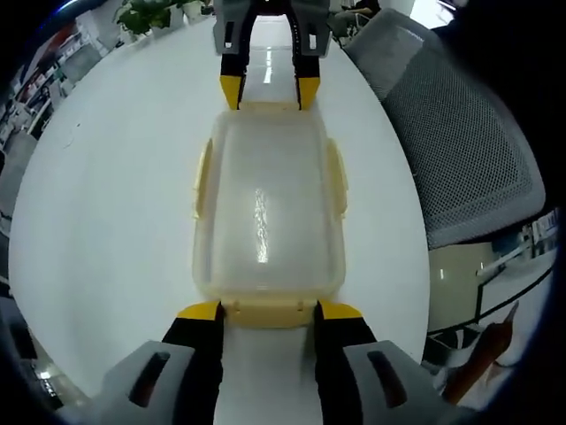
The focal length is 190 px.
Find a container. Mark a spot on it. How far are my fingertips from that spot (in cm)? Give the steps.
Where the fingertips would meet: at (274, 286), depth ~ 12.4 cm
Container: at (270, 205), depth ~ 13.6 cm
Ahead = object depth - fingertip depth = 13.6 - 12.4 = 1.2 cm
Right of the fingertips ~ -0.3 cm
Down from the fingertips ~ -5.7 cm
Total distance = sqrt(ahead**2 + right**2 + down**2) = sqrt(1.2**2 + (-0.3)**2 + (-5.7)**2) = 5.8 cm
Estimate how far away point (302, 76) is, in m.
0.146
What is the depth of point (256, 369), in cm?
10.6
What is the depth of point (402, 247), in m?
0.141
